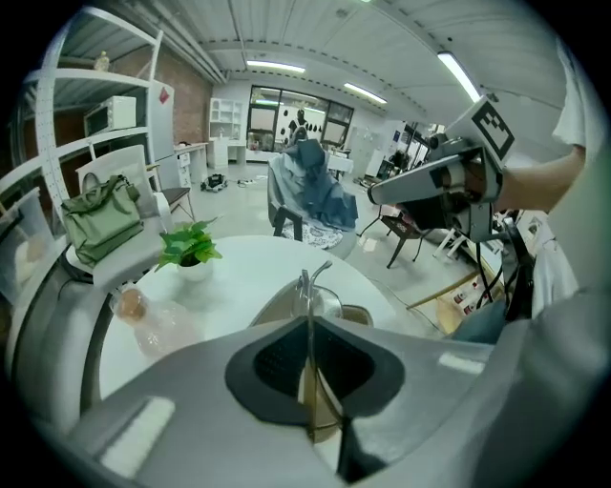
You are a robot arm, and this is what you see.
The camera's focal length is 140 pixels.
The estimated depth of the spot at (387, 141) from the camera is 392.3 cm.
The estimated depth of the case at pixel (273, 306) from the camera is 14.5 cm.
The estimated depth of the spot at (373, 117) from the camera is 338.7 cm.
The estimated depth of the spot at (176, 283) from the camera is 19.0 cm.
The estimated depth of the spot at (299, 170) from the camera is 71.3 cm.
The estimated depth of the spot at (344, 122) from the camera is 346.5 cm.
